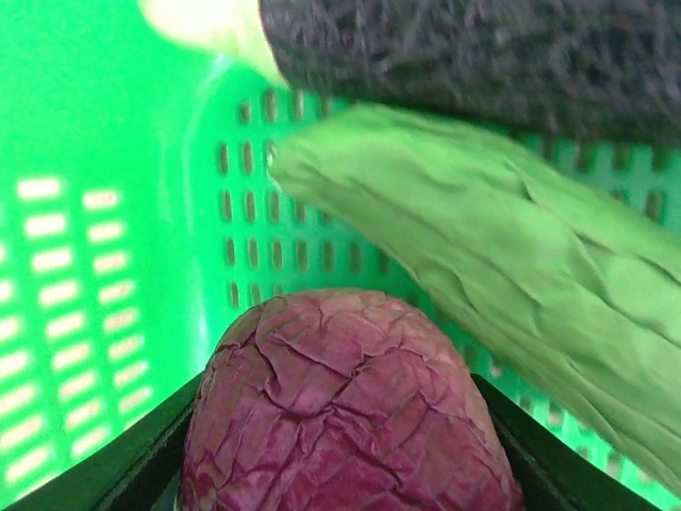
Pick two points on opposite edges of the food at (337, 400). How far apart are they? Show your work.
Physical span ≈ 5.0 cm
Edge pixels: (197, 400), (482, 400)
Span in pixels = 482 - 197 = 285 px
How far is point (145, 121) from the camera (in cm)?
9.1
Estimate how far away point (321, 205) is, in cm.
9.2
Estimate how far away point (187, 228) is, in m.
0.105
